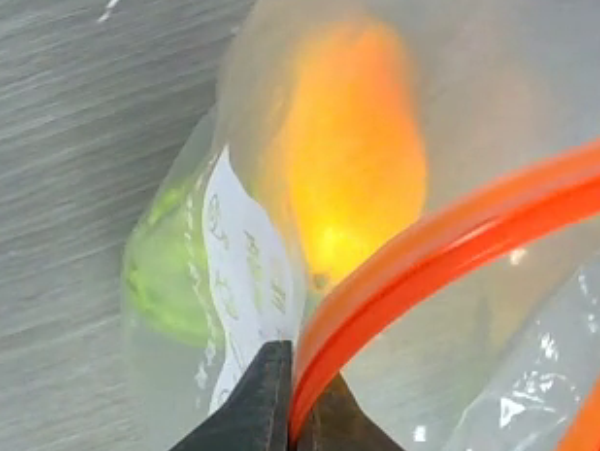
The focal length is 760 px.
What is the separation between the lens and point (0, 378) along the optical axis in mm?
389

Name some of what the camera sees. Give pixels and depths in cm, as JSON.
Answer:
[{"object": "zip-top bag", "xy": [496, 96], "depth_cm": 37.5}, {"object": "bumpy lime-green ball", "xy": [166, 280], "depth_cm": 38.1}]

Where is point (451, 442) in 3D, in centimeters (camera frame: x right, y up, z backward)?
(7.9, -11.3, -39.2)

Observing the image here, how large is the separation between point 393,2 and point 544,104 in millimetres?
89

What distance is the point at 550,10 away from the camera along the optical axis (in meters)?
0.376

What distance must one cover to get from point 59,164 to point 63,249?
0.043 meters

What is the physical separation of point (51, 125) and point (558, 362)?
11.06 inches

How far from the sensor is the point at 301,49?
38.0 centimetres

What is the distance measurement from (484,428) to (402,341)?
6.2cm

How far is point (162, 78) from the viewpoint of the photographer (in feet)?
1.263

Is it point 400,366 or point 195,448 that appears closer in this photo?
point 195,448

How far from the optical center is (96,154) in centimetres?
38.5

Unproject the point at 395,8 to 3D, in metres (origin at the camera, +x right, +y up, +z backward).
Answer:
(0.047, 0.106, -0.383)

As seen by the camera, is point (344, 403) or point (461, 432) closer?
point (344, 403)

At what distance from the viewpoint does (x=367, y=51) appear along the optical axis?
377 mm

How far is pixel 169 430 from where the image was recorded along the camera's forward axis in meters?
0.394

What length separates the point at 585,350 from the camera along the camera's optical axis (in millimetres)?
377

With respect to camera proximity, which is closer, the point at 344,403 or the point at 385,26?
the point at 344,403
